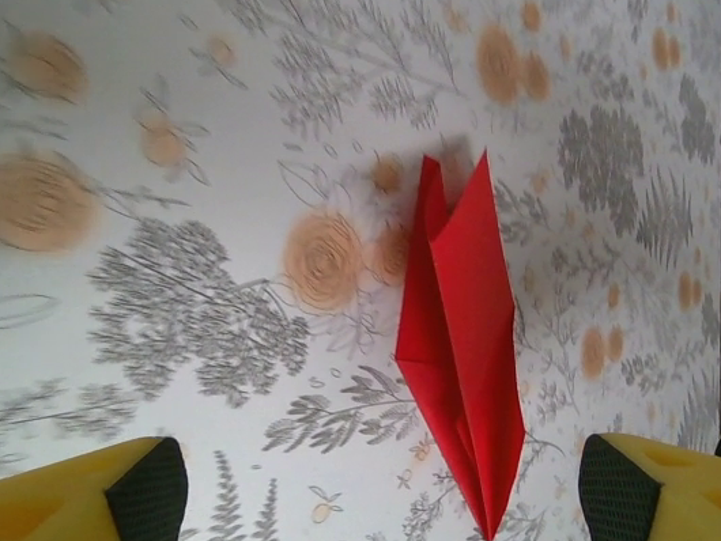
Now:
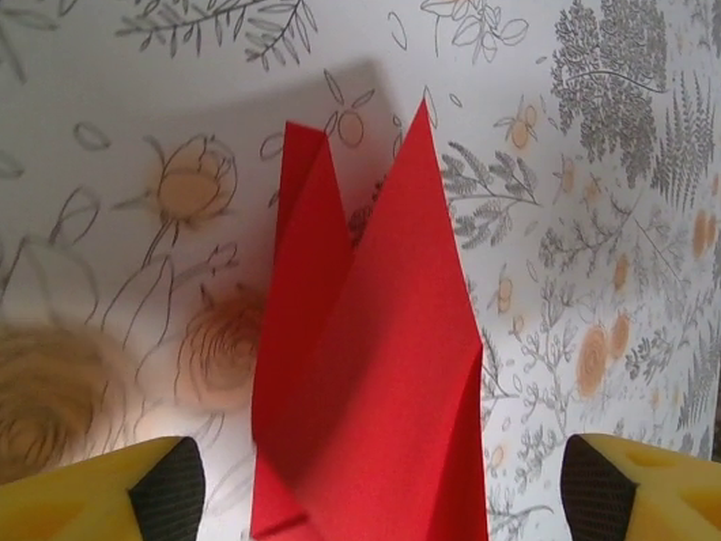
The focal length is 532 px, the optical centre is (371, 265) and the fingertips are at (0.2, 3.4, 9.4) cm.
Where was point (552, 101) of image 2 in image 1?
[559, 168]
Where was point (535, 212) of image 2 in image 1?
[548, 234]
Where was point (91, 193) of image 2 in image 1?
[354, 168]
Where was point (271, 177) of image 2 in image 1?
[416, 178]
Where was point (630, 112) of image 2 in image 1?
[615, 185]
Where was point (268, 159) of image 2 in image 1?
[416, 169]
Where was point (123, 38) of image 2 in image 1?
[371, 111]
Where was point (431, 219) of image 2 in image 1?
[487, 219]
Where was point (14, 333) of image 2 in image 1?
[327, 217]
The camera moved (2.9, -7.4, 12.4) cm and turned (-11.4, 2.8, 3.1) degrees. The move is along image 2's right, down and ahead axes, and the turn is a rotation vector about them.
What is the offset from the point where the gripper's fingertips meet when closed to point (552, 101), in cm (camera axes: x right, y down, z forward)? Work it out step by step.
Match in image 1: (559, 168)
Lens distortion: small
With the camera's turn undone = (559, 168) rotated by (11.4, -2.8, -3.1) degrees = (532, 45)
Disparity in y = 45 − 101 = -56 px
Pixels from centre = 45 − 265 = -220 px
Depth = (focal length × move down − pixels from centre × move ahead) ÷ disparity = (532 × (-7.4) − (-220) × 12.4) ÷ (-56) = (-3936.8 − (-2728)) ÷ (-56) = -1208.8 ÷ (-56) = 21.6 cm
Right of the camera = (x − centre x) × depth ÷ focal length = (552 − 371) × 21.6 ÷ 532 = 7.3 cm
Down from the camera = (y − centre y) × depth ÷ focal length = (101 − 265) × 21.6 ÷ 532 = -6.7 cm
Offset = (right, down, depth) − fingertips = (7.3, -6.7, 21.6) − (0.2, 3.4, 9.4) = (7.1, -10.1, 12.2) cm
Between the fingers? no
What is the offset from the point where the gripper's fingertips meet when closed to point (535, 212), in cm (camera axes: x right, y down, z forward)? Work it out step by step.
Match in image 1: (548, 234)
Lens distortion: small
With the camera's turn undone = (548, 234) rotated by (11.4, -2.8, -3.1) degrees = (520, 117)
Disparity in y = 117 − 212 = -95 px
Pixels from centre = 117 − 265 = -148 px
Depth = (focal length × move down − pixels from centre × move ahead) ÷ disparity = (532 × (-7.4) − (-148) × 12.4) ÷ (-95) = (-3936.8 − (-1835.2)) ÷ (-95) = -2101.6 ÷ (-95) = 22.1 cm
Right of the camera = (x − centre x) × depth ÷ focal length = (535 − 371) × 22.1 ÷ 532 = 6.8 cm
Down from the camera = (y − centre y) × depth ÷ focal length = (212 − 265) × 22.1 ÷ 532 = -2.2 cm
Offset = (right, down, depth) − fingertips = (6.8, -2.2, 22.1) − (0.2, 3.4, 9.4) = (6.6, -5.6, 12.7) cm
Between the fingers? no
